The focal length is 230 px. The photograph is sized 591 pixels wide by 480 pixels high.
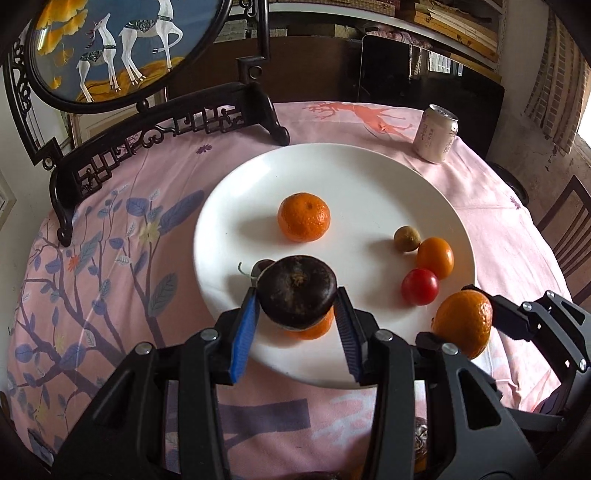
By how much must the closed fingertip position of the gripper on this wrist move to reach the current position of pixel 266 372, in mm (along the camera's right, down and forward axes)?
(-21, 64, 9)

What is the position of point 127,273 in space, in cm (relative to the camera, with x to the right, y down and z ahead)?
(-17.0, 4.0, 18.2)

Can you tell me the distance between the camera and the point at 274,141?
13.03 inches

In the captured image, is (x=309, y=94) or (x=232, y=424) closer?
(x=232, y=424)

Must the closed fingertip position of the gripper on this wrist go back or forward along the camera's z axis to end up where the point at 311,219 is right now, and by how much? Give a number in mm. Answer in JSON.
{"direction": "forward", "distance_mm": 53}

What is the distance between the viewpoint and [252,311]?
10.4 cm

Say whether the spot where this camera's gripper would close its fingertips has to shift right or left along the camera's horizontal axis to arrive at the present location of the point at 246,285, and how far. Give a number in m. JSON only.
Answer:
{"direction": "left", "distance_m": 0.038}

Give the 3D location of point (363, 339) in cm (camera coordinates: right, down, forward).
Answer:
(2.6, 4.0, 7.7)

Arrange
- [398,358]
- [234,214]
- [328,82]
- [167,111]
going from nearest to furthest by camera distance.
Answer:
[398,358] → [234,214] → [167,111] → [328,82]

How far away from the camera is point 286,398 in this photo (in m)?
0.128

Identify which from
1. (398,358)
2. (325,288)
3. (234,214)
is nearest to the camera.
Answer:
(398,358)

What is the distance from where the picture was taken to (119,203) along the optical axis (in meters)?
0.240

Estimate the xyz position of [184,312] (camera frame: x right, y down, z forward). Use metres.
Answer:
(-0.091, 0.064, 0.162)

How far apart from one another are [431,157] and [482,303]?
30.9cm

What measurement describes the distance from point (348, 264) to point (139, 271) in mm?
200

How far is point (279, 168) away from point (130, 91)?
0.790 ft

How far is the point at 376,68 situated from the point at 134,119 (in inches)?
110.97

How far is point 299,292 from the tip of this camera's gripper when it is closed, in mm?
22

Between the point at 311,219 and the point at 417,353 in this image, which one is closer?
the point at 417,353

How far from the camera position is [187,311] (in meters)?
0.163

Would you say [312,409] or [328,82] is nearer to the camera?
[312,409]

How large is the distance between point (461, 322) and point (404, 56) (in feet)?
8.609

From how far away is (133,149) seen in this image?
263 millimetres

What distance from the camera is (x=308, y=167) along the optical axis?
0.257 m

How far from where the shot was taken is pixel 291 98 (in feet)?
2.906

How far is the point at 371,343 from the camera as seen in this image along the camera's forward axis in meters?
0.075

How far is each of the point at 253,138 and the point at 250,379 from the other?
0.326 metres
